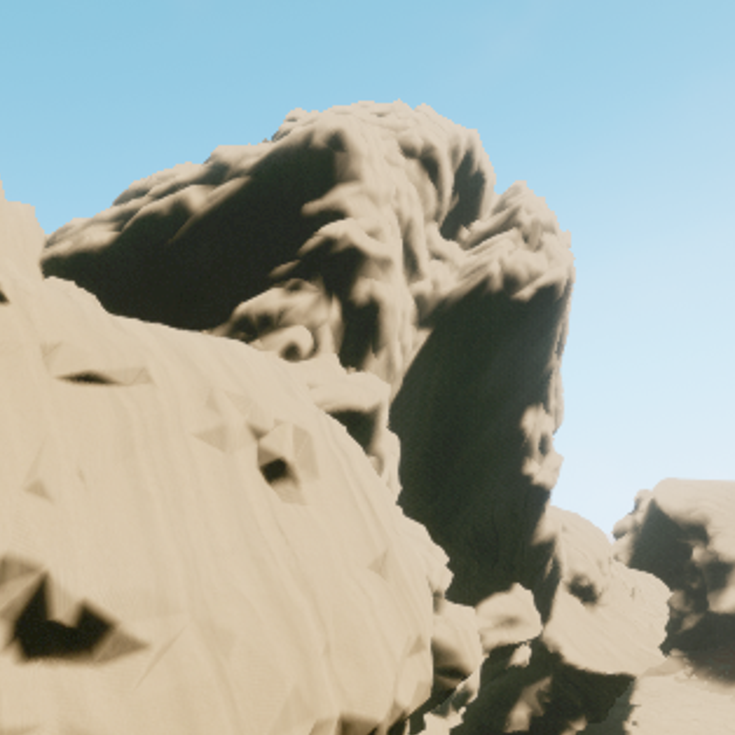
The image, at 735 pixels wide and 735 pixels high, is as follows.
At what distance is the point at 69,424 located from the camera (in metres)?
12.6

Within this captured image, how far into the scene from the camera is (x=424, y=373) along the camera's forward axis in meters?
38.7

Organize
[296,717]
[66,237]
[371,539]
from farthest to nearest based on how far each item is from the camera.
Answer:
[66,237] → [371,539] → [296,717]

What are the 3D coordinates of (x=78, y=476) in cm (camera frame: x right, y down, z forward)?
(-468, 171, 1204)

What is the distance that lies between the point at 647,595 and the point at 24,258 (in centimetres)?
5870

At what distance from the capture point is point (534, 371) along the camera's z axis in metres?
45.8

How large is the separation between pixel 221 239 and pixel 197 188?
10.5 feet

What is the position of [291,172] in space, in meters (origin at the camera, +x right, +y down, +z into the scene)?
(-3.53, -9.01, 33.27)

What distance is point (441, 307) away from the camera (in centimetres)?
3890

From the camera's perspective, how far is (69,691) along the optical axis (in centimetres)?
1058

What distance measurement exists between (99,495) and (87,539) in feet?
2.95

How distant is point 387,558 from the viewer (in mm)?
16298

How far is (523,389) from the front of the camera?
4536cm

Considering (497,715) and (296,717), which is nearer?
(296,717)

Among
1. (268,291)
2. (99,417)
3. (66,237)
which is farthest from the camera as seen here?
(66,237)

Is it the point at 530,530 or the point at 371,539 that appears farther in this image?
the point at 530,530

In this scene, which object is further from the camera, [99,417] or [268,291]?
[268,291]

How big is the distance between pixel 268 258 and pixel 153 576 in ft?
69.8

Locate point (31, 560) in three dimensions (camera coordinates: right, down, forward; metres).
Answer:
(-4.81, 2.70, 10.75)

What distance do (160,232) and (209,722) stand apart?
25031 millimetres

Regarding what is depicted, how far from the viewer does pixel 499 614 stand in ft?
140

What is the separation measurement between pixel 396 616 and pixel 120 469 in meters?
6.04

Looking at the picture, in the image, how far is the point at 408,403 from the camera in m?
37.8
